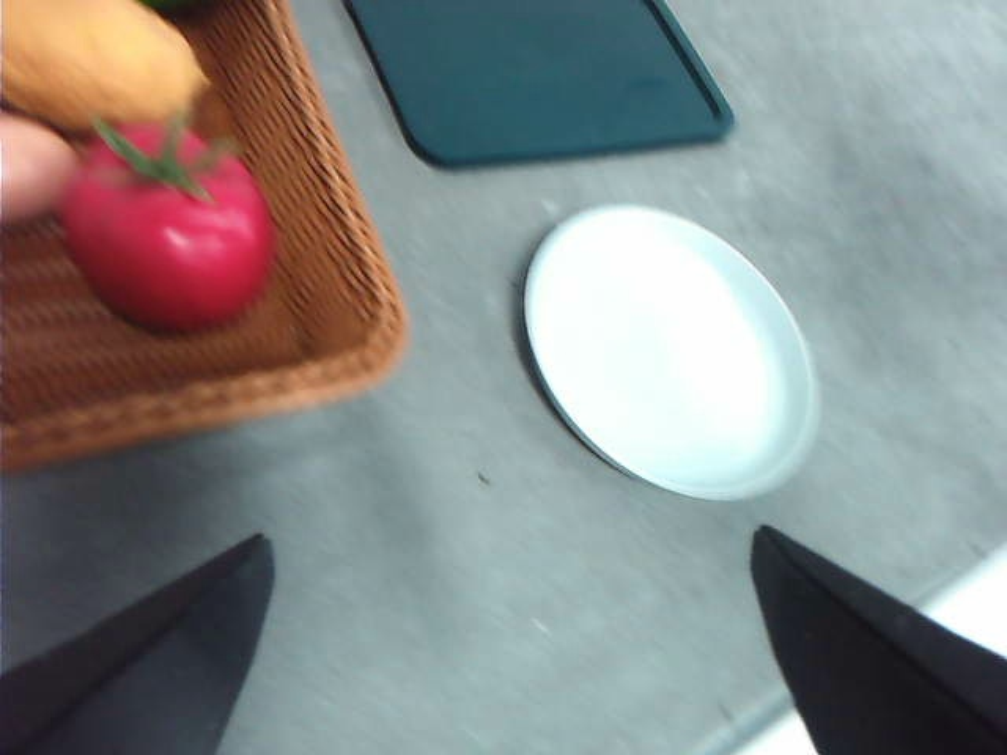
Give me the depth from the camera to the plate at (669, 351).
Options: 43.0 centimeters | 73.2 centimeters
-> 43.0 centimeters
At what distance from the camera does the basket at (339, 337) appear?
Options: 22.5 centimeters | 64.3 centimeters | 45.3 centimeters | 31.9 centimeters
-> 31.9 centimeters
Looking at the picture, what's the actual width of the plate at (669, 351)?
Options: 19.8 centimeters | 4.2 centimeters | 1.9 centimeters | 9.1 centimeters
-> 19.8 centimeters
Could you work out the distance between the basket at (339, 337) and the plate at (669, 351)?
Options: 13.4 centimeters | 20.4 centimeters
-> 20.4 centimeters
